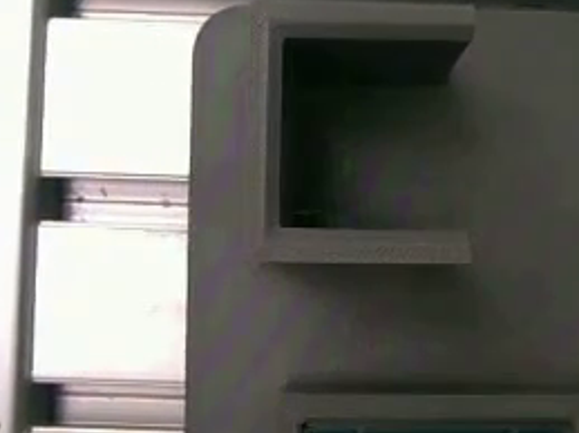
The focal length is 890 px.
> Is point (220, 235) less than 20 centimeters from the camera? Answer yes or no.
Yes
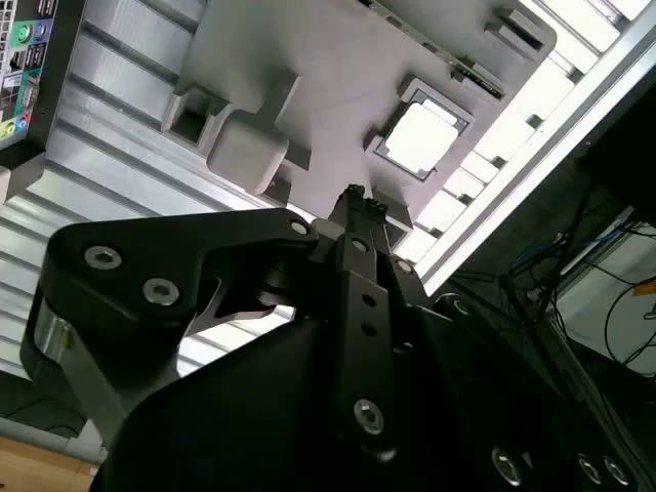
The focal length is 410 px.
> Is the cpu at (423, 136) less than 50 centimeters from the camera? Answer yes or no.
Yes
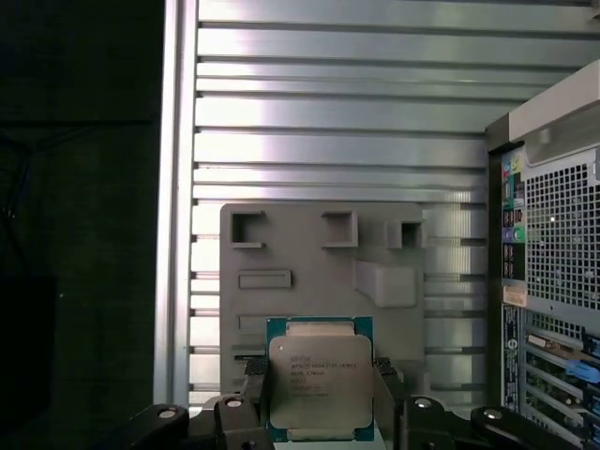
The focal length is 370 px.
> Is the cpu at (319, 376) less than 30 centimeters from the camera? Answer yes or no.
Yes
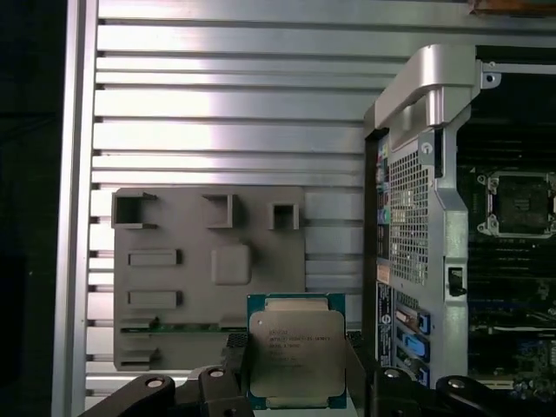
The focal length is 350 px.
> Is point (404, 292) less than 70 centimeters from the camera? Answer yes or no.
Yes
